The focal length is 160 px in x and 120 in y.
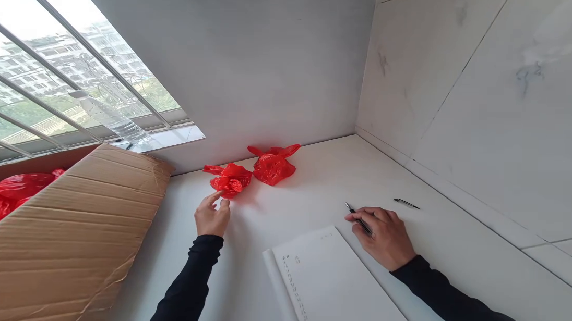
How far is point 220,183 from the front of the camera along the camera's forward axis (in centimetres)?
44.5

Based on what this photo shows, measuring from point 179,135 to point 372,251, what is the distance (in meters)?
0.708

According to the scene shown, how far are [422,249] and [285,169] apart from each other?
0.336m

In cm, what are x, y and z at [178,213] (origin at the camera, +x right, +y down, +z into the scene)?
(-33.7, 21.9, 52.5)

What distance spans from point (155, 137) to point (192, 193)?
311mm

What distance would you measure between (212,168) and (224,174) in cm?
8.6

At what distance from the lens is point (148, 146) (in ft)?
1.826

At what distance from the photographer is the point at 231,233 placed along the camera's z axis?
408 millimetres

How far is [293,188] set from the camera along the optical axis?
2.061ft

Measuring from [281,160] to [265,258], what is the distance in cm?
27.7

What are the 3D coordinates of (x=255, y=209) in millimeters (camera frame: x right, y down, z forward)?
(-85, 179, 471)

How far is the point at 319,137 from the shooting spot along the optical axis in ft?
2.025

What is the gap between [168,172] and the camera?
1.737 ft

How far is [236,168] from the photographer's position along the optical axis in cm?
50.1

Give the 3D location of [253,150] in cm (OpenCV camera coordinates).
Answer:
(-11.1, -4.5, 55.2)

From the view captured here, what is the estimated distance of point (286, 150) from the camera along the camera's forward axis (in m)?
0.490

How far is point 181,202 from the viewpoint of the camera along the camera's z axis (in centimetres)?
56.7
